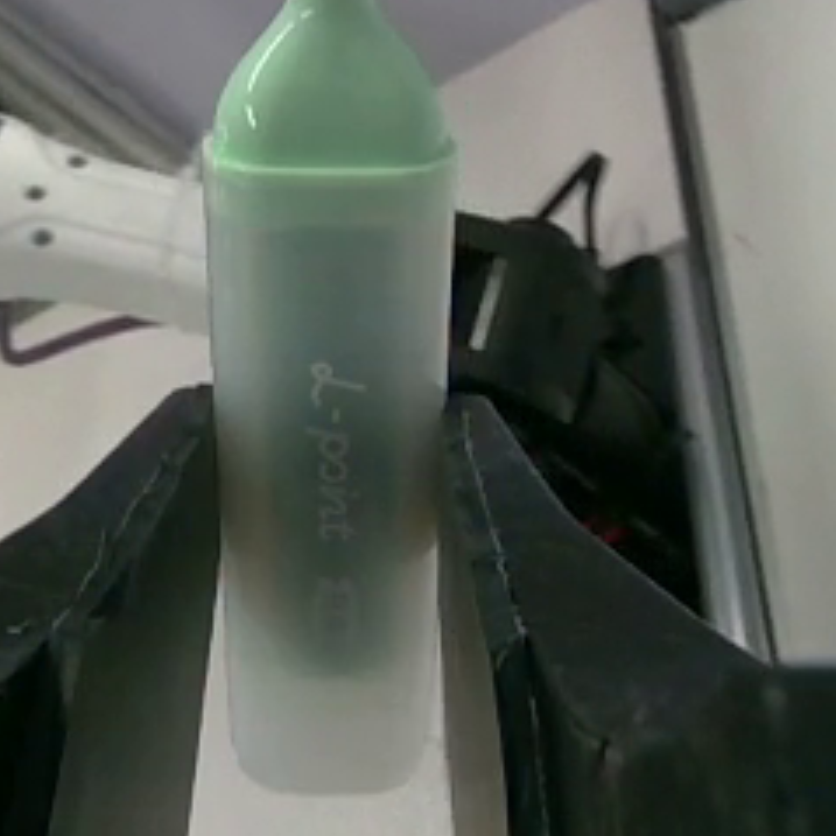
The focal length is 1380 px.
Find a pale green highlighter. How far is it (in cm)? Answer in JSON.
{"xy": [327, 152], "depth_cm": 12.7}
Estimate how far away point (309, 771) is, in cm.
16.2
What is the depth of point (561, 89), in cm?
76.4
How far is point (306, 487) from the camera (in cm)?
14.1
